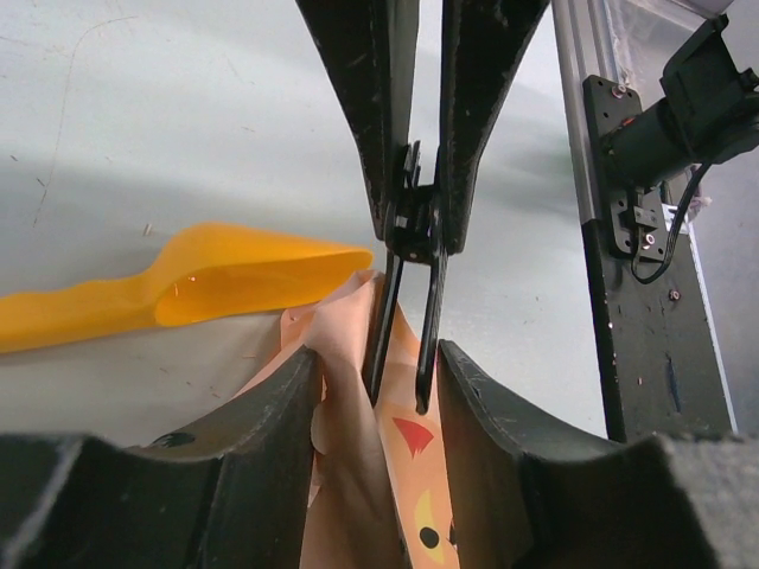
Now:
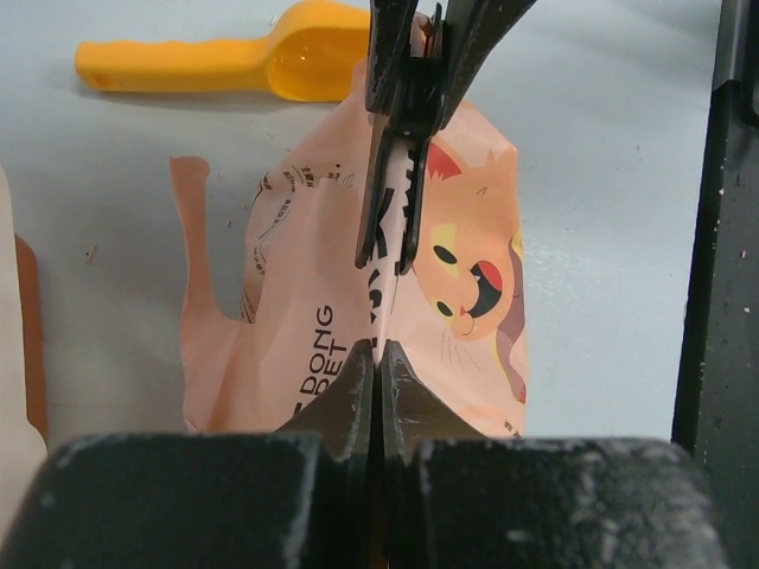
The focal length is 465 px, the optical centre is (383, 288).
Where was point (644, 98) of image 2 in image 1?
[531, 248]
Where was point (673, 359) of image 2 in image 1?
hidden
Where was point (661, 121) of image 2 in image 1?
[549, 267]
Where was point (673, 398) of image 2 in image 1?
hidden
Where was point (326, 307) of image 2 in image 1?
out of view
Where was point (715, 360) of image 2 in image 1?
hidden
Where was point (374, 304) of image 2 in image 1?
moved
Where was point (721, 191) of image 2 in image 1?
[610, 325]
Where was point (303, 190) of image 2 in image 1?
hidden
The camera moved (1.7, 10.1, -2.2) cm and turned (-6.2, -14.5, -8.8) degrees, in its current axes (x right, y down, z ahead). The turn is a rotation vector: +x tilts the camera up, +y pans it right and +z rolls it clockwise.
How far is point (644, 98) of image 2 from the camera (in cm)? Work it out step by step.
Same point in image 1: (531, 248)
Lens distortion: small
Without the rotation = (531, 248) rotated by (6.2, 14.5, 8.8) degrees = (688, 225)
Parallax in y = 225 − 98 = 127 px
Pixels from centre = 225 − 288 = -63 px
Depth = (focal length × move down − pixels from centre × move ahead) ÷ parallax = (465 × 10.1 − (-63) × (-2.2)) ÷ 127 = (4696.5 − 138.6) ÷ 127 = 4557.9 ÷ 127 = 35.9 cm
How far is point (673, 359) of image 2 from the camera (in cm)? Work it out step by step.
Same point in image 1: hidden, so can't triangulate
Estimated depth ≈ 32.2 cm
